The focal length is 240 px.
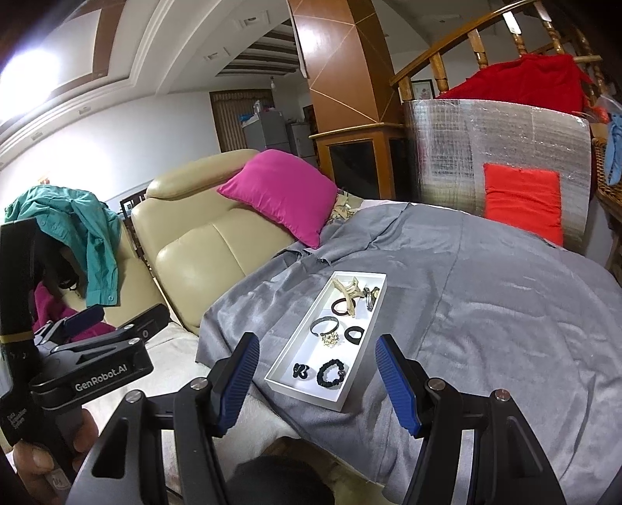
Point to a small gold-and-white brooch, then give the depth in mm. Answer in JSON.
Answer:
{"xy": [331, 340], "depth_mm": 456}

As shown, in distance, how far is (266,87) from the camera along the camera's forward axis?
3988 mm

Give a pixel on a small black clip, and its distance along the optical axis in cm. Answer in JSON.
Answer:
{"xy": [300, 371], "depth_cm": 41.1}

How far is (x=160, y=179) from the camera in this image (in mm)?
695

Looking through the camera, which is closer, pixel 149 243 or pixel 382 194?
pixel 149 243

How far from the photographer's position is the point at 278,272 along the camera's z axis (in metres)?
0.756

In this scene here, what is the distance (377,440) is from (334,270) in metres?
0.512

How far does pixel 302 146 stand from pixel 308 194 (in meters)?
4.465

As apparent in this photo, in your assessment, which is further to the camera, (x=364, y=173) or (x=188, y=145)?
(x=188, y=145)

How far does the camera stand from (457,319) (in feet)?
1.427

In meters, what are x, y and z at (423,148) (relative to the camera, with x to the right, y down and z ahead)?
(0.555, -0.640, 1.010)

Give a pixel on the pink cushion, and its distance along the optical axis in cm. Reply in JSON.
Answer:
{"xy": [280, 190], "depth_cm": 75.2}

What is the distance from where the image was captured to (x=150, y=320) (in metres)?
0.138

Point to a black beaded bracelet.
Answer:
[331, 372]

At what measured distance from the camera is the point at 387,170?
3.351 feet

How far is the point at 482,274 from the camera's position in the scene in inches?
21.17

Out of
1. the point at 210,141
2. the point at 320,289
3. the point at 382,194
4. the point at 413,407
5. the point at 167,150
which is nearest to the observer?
the point at 413,407

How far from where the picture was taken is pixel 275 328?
547 millimetres

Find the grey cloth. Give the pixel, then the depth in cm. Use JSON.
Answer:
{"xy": [486, 311], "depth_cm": 42.1}

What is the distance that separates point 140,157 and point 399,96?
3.831 m

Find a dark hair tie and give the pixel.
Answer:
[340,306]

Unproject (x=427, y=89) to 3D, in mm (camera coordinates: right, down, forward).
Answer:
(1940, -3147, 2837)

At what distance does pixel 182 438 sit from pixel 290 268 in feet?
2.173
